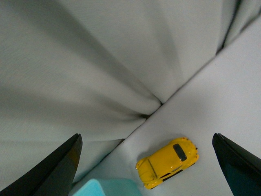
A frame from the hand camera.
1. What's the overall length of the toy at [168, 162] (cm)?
10.3 centimeters
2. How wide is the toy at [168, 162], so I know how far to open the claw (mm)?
42 millimeters
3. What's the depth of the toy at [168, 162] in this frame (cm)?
23.8 centimeters
